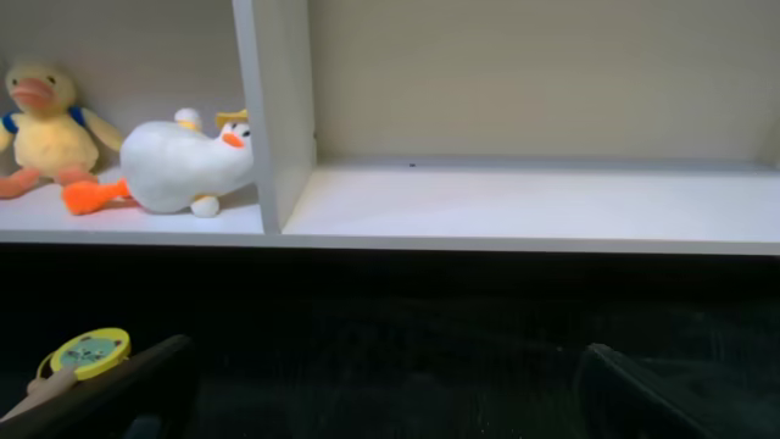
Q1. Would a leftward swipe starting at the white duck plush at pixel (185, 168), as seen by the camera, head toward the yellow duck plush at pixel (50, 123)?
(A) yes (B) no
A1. A

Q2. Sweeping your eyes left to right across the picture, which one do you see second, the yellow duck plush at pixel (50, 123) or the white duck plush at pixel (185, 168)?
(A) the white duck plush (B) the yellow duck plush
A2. A

